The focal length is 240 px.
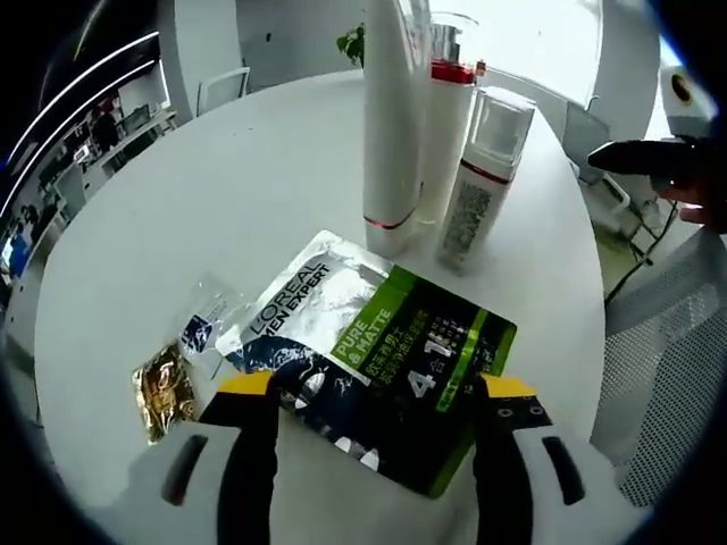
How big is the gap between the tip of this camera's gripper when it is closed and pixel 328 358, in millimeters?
20

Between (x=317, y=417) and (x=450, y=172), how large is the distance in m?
0.182

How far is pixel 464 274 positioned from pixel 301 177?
195 millimetres

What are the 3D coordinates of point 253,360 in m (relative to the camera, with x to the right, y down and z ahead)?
(-0.069, 0.053, 0.125)

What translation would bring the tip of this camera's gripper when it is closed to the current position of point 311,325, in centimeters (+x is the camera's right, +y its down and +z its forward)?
(-3.2, -1.8, 1.4)

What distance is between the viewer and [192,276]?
165 mm

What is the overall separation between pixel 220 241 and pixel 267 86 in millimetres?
3515

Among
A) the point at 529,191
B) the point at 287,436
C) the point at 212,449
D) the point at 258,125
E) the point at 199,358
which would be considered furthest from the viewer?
the point at 258,125

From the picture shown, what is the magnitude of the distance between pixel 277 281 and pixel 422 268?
103 mm

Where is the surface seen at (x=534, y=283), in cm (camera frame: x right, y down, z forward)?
(13.6, 0.9, 16.3)

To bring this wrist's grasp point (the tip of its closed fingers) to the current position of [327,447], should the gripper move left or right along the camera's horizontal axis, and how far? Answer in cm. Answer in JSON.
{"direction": "left", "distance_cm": 1.9}

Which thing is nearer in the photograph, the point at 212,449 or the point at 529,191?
the point at 212,449

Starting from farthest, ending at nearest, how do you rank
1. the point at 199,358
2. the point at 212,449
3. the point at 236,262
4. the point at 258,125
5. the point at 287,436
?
the point at 258,125, the point at 236,262, the point at 199,358, the point at 287,436, the point at 212,449

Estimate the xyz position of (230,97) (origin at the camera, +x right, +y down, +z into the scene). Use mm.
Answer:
(-707, -891, 825)

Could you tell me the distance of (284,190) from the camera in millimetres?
231

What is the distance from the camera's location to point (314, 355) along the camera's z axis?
0.128 m

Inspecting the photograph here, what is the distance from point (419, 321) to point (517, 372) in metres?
0.075

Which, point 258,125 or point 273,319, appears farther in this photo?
point 258,125

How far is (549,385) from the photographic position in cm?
11.4

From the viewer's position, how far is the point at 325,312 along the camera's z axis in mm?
144

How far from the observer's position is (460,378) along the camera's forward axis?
0.120m

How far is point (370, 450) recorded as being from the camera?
0.322 ft

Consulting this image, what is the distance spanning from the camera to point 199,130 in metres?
0.459

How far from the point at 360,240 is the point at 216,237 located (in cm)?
13.7

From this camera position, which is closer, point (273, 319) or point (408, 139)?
point (408, 139)

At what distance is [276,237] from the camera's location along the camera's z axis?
189 mm

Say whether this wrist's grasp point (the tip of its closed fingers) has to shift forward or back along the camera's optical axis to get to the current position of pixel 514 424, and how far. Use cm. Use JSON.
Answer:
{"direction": "back", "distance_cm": 6.4}
